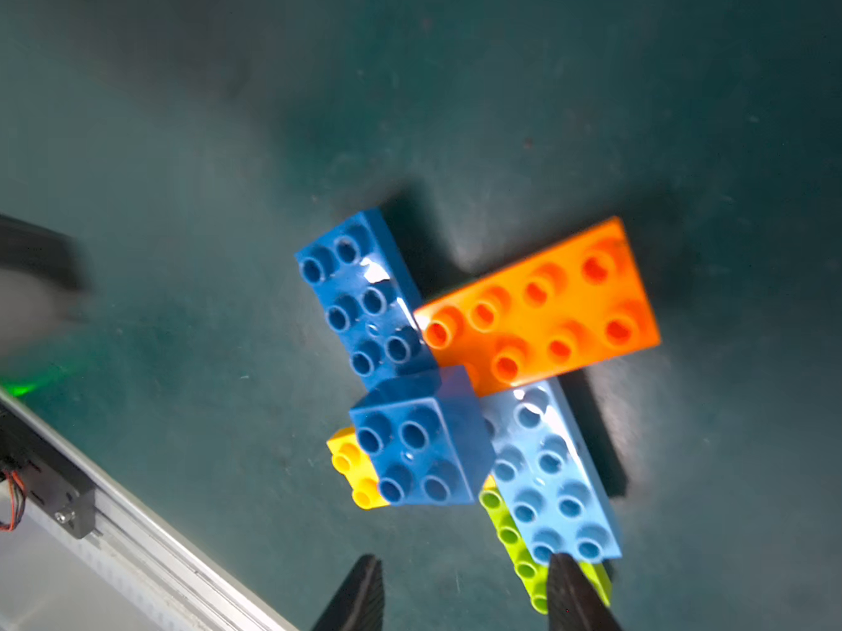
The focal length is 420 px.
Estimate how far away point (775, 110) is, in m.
0.10
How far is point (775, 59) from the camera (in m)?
0.10
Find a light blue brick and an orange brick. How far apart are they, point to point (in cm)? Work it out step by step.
Light blue brick: pixel (549, 483), depth ≈ 14.0 cm
Orange brick: pixel (557, 313), depth ≈ 11.5 cm
Difference across the image ≈ 5.1 cm
Depth difference = 14.0 - 11.5 = 2.5 cm
Straight-line distance = √(difference across the image² + depth difference²) = √(5.1² + 2.5²) = 5.7 cm
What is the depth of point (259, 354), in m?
0.20
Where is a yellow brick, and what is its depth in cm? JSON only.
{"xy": [351, 463], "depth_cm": 16.6}
